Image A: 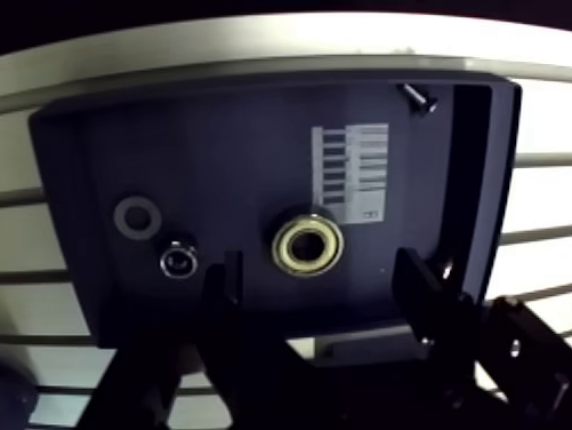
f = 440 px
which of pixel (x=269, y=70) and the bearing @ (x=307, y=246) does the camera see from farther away the bearing @ (x=307, y=246)
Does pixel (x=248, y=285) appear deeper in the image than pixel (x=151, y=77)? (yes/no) yes
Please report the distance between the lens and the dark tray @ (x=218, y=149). 19.2 centimeters
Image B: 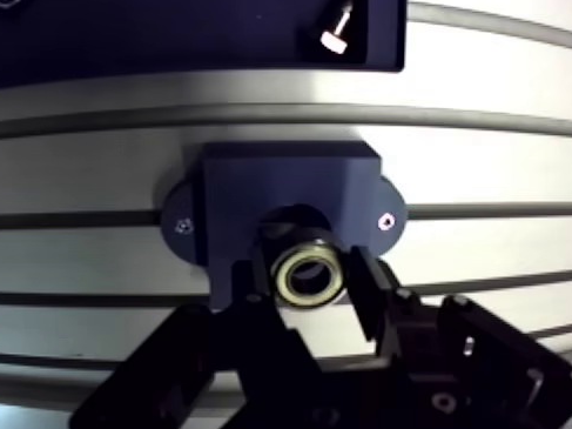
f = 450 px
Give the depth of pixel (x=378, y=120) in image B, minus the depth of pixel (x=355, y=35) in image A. 2.8 centimeters
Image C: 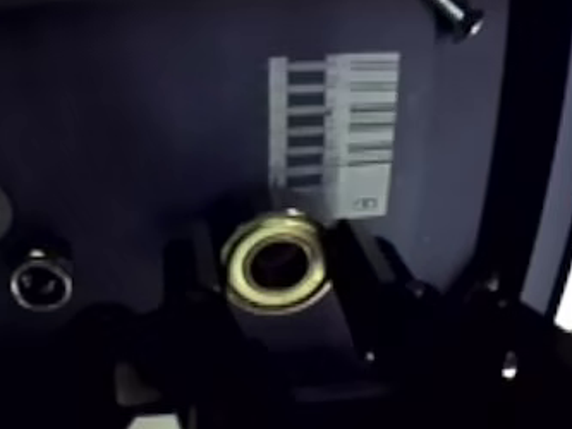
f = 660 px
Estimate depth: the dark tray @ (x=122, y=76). 16.1 centimeters
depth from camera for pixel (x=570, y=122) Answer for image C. 16.8 centimeters
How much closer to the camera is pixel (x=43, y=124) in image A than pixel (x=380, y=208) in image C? 4.2 centimeters
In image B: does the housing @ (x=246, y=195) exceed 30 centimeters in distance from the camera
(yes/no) no
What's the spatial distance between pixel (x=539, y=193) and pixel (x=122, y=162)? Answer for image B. 22.8 centimeters
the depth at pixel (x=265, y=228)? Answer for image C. 17.4 centimeters
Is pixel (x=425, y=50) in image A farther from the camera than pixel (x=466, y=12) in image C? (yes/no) yes
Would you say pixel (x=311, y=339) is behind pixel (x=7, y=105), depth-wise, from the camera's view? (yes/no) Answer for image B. yes
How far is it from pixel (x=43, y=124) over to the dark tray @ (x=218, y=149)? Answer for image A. 7.7 centimeters
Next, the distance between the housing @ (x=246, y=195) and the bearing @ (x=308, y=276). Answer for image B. 4.2 centimeters
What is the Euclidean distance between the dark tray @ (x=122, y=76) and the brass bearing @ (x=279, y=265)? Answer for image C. 6.7 centimeters
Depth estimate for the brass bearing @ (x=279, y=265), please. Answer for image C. 18.3 centimeters
